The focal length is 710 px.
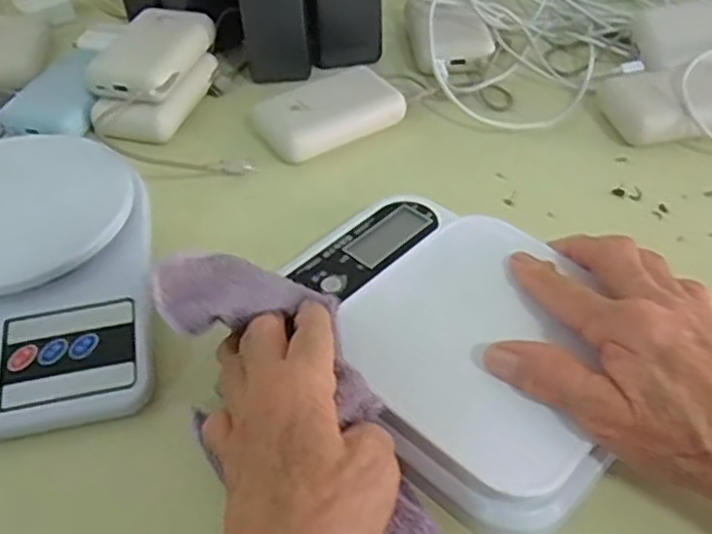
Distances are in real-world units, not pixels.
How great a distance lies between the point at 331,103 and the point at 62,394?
272 millimetres

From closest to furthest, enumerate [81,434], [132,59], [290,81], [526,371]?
[526,371]
[81,434]
[132,59]
[290,81]

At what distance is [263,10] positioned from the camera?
54.3 centimetres

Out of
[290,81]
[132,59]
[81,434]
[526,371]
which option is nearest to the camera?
[526,371]

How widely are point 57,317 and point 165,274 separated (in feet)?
0.247

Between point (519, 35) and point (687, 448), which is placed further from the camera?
point (519, 35)

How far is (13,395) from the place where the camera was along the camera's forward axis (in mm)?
355

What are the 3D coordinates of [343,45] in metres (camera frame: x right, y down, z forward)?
(-0.011, -0.182, 0.585)

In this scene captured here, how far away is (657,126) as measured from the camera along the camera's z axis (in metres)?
0.489

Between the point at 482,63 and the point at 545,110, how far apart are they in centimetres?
6.7

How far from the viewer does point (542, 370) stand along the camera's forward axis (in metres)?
0.311

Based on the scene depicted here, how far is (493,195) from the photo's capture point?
1.560ft

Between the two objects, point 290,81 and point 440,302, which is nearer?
point 440,302

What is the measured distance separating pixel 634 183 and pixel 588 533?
245 mm

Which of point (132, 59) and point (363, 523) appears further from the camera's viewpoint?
point (132, 59)

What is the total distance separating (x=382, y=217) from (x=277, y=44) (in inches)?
8.30

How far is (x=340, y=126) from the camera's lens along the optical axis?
19.68 inches

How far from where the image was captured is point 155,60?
520 millimetres

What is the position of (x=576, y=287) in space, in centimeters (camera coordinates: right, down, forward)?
(10.4, 0.9, 33.7)

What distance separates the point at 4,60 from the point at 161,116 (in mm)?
182

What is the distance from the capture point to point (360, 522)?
24.4 cm

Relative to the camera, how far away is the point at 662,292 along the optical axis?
32.5cm

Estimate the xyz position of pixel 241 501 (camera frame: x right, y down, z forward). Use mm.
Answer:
(-40, 83, 252)
